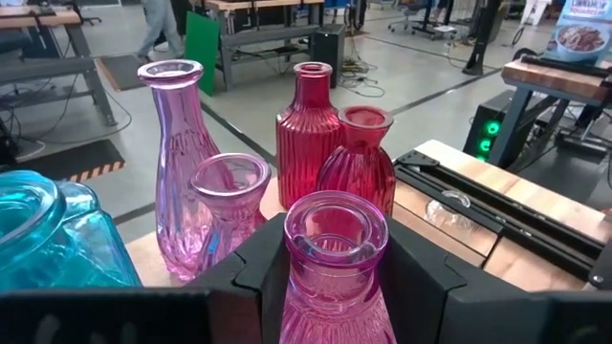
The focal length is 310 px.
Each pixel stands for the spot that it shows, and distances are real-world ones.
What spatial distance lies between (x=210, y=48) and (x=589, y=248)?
319.7 cm

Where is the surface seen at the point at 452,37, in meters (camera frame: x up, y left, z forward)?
(2.382, -2.518, 5.345)

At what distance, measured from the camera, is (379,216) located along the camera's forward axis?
0.321 ft

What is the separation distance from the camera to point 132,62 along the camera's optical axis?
3.875m

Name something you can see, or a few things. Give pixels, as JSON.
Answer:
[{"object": "ribbed pink vase", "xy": [337, 250]}]

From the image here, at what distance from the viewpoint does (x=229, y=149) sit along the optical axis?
230.5cm

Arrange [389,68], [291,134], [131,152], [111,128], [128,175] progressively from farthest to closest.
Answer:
1. [389,68]
2. [111,128]
3. [131,152]
4. [128,175]
5. [291,134]

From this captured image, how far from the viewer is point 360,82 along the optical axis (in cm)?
361.6

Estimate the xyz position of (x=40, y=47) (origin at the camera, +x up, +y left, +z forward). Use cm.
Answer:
(100.4, 210.9, 241.8)

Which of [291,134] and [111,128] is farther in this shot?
[111,128]

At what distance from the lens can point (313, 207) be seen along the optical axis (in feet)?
0.332

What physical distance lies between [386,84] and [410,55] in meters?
1.404

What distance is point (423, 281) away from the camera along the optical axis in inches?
2.73

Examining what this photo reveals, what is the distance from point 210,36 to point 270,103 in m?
0.853

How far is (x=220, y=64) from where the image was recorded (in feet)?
10.501

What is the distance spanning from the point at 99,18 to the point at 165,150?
6199 mm

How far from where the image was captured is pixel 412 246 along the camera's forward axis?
0.079 meters

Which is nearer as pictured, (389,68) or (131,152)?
(131,152)
